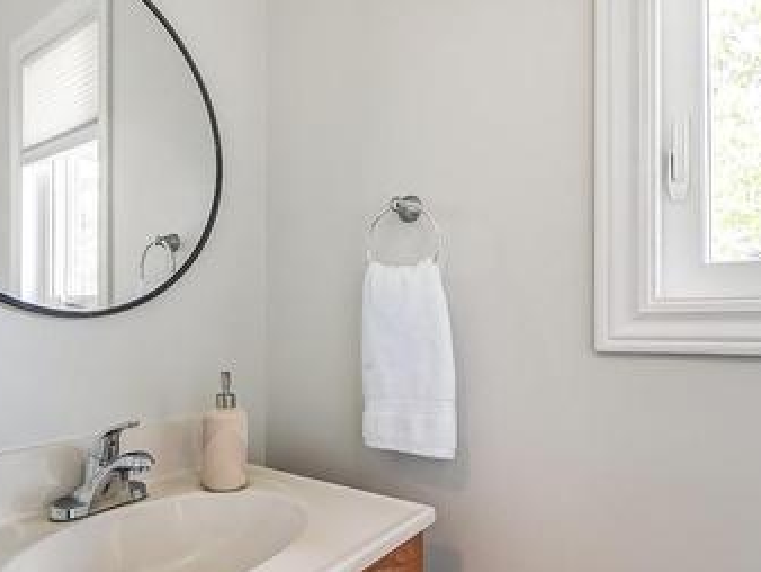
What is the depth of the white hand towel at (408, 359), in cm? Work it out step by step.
Edges: (408, 264), (411, 455)
True size ≈ 36.3 cm
Size in the image = √((411 - 408)² + (455 - 264)²) = 191 px
Focal length ≈ 530 px
Distance = focal length · true size / size in the image = 530 · 36.3 / 191 = 100.7 cm
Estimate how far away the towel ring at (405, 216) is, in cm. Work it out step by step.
Edges: (366, 238), (442, 238)
True size ≈ 15.3 cm
Size in the image = 442 - 366 = 76 px
Distance = focal length · true size / size in the image = 530 · 15.3 / 76 = 106.7 cm
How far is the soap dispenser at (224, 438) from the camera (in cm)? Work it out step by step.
Edges: (224, 369), (224, 492)
True size ≈ 22.9 cm
Size in the image = 492 - 369 = 123 px
Distance = focal length · true size / size in the image = 530 · 22.9 / 123 = 98.7 cm
